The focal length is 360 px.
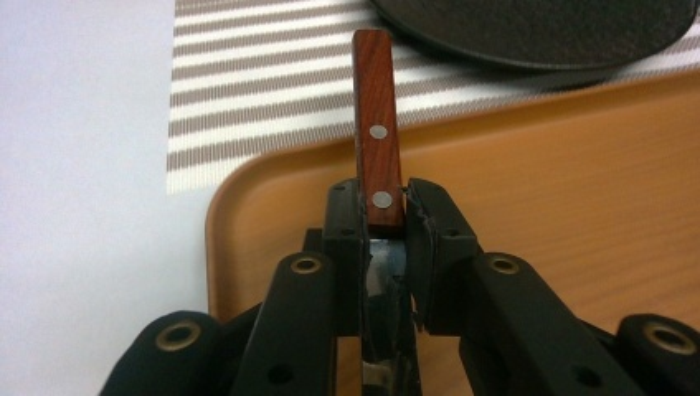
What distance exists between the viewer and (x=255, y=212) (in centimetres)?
15.5

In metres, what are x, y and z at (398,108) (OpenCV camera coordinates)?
(0.026, -0.049, 0.193)

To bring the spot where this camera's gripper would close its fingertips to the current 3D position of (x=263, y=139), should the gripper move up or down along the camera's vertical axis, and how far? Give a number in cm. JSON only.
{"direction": "up", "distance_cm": 3.8}

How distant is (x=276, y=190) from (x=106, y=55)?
0.161 meters

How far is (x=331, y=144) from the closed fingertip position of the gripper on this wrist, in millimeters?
62

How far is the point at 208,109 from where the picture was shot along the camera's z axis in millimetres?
196

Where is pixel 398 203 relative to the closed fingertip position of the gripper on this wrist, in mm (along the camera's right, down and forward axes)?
(3, -6, -18)

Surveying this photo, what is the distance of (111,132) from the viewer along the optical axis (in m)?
0.187

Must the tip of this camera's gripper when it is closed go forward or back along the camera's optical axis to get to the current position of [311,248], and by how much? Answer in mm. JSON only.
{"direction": "back", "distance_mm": 26}

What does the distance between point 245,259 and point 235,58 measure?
5.39 inches

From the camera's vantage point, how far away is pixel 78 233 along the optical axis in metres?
0.155

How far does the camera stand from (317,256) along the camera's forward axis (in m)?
0.074

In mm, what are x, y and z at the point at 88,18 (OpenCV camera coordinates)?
(-181, -124, 246)

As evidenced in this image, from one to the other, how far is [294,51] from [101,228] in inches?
5.67

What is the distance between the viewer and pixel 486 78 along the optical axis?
0.206 metres

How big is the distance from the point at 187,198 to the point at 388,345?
121mm

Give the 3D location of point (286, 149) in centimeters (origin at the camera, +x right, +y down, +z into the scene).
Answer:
(-2.9, -2.2, 16.1)

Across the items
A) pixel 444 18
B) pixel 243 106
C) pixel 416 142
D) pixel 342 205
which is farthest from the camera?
pixel 444 18

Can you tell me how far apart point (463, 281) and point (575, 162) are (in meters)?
0.129

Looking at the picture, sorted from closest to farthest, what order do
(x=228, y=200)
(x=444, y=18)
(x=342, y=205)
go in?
(x=342, y=205) → (x=228, y=200) → (x=444, y=18)

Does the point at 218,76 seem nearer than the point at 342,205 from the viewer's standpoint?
No

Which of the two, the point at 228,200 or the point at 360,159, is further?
the point at 228,200

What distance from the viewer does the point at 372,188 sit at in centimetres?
9.8

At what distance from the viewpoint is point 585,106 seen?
0.597ft

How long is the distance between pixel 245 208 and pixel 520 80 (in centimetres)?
16.8

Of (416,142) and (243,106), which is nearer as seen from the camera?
(416,142)

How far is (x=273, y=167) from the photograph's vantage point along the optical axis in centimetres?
16.1
